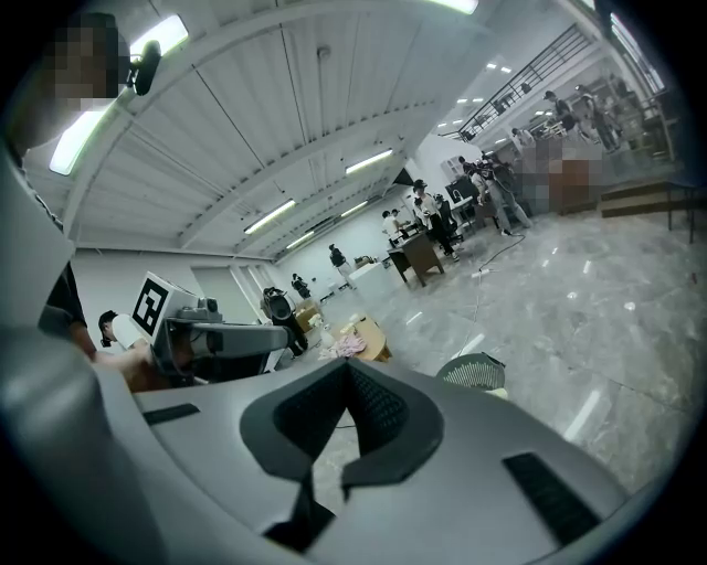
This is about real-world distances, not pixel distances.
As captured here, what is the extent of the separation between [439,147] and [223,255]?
6956mm

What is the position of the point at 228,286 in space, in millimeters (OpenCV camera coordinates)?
(-2979, 178, 3570)

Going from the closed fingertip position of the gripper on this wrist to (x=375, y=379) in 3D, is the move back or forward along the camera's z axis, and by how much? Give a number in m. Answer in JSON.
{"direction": "back", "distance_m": 0.029}

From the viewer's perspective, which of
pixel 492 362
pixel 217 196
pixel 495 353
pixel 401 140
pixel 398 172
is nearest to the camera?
pixel 492 362

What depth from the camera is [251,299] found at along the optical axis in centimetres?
421.8

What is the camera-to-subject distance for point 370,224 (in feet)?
16.597

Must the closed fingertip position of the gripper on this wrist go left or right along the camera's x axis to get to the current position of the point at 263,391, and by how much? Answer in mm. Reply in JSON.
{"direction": "left", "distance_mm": 31}

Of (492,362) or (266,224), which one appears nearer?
(492,362)

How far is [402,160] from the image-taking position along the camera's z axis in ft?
14.052

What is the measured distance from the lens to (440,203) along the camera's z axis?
3.396 metres

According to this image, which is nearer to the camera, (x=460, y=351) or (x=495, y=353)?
(x=495, y=353)

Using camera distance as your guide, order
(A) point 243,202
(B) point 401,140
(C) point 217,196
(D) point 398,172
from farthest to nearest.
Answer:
(D) point 398,172
(B) point 401,140
(A) point 243,202
(C) point 217,196

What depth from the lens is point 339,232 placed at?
500.9 cm

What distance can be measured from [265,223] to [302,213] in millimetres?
1014

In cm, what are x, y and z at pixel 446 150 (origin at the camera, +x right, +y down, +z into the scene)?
(308.0, -410.5, 412.9)

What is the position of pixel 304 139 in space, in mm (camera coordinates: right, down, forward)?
(-704, -2149, 2091)

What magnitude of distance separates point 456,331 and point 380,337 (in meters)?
0.758

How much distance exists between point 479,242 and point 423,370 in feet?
9.220

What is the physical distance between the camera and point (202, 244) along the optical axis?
2.872m

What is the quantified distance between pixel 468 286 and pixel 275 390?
7.389 ft

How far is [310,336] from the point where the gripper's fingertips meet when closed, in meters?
3.969

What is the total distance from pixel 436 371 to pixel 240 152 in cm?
320.7

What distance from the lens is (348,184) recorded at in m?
4.130

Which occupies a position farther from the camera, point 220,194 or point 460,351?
point 220,194

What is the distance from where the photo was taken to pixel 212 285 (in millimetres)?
3011

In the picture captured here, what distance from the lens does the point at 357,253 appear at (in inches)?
200.18

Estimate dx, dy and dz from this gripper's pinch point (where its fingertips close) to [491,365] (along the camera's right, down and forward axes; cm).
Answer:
(70.2, 37.6, 52.2)
